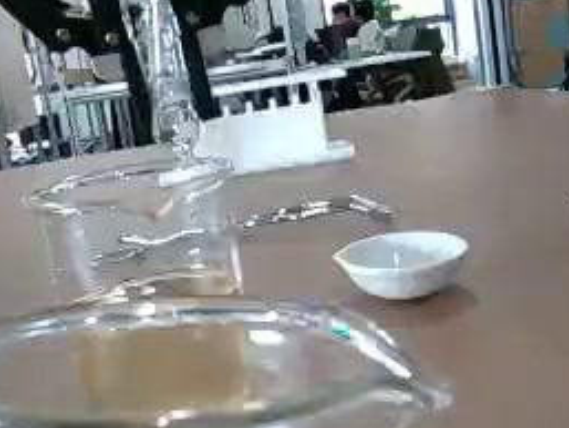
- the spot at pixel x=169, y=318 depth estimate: 16.7 cm.
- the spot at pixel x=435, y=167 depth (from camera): 81.8 cm.
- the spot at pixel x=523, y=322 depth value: 39.3 cm.
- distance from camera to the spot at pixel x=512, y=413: 30.8 cm.
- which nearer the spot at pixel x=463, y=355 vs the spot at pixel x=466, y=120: The spot at pixel x=463, y=355.
